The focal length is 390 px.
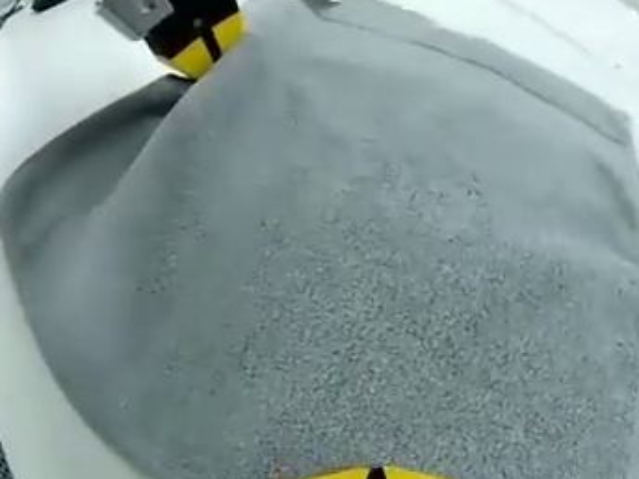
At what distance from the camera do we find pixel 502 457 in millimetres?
107

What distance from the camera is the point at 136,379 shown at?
0.12 metres

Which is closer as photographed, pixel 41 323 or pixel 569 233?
pixel 41 323

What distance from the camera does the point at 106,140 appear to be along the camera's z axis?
0.617 feet

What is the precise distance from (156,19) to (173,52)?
0.075ft

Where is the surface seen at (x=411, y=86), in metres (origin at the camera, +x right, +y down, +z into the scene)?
(0.052, -0.093, 0.219)

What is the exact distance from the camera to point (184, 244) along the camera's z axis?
5.88 inches

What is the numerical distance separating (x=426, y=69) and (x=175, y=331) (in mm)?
213

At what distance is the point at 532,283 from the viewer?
144 mm

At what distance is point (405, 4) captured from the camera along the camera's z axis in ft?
1.07

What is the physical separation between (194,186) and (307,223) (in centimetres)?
5.2

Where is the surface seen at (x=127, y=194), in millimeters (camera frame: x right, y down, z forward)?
(-85, -22, 160)

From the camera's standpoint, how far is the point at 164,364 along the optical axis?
124 mm

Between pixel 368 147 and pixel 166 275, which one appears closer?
pixel 166 275

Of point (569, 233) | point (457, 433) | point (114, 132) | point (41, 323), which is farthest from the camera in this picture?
point (114, 132)

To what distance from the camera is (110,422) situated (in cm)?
11.4

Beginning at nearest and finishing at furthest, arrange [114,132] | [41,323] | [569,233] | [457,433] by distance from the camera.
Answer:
[457,433] → [41,323] → [569,233] → [114,132]

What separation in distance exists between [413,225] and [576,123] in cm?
17.2

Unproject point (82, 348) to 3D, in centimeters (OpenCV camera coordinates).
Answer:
(-9.2, 3.7, 12.7)

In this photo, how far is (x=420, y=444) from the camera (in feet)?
0.37

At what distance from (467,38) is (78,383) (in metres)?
0.34

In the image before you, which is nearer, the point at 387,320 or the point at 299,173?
the point at 387,320

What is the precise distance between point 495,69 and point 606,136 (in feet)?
0.31
